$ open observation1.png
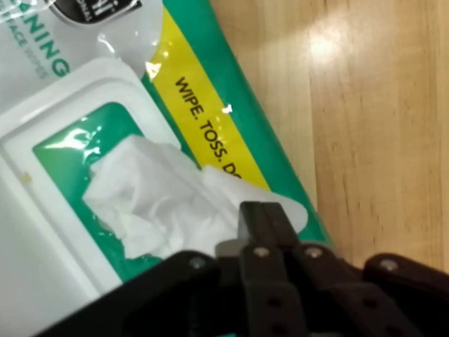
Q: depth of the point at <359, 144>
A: 0.270 m
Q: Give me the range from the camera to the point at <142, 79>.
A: 0.186 m
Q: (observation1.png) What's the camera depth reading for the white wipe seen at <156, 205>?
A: 0.174 m
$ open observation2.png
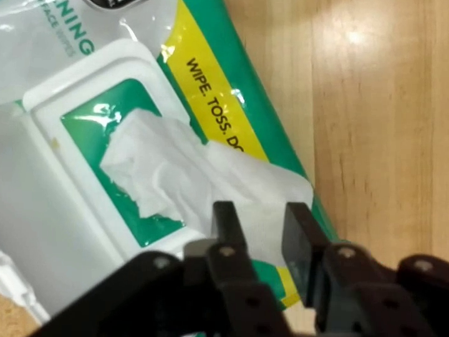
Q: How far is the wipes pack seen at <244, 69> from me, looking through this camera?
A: 0.226 m
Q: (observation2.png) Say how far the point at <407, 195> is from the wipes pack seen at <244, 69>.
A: 0.149 m
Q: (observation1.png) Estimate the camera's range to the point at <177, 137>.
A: 0.192 m
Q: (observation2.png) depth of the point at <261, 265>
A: 0.238 m
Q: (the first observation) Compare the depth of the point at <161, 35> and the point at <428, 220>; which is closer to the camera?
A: the point at <161, 35>
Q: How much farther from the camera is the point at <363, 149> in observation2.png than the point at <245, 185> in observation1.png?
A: 0.105 m
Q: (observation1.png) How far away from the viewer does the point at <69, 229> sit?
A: 0.189 m
